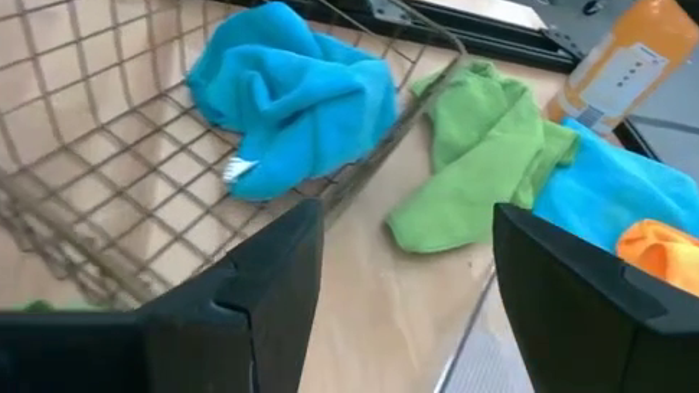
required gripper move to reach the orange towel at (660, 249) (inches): 8.9 to the right, 6.4 down, 8.9 forward
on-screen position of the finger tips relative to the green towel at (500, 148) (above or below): below
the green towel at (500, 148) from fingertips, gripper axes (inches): 4.2 to the right, 4.0 down, 11.6 forward
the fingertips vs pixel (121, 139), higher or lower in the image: lower
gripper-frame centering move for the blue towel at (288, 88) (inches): 2.6 to the left, 1.0 down
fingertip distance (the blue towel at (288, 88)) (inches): 8.9
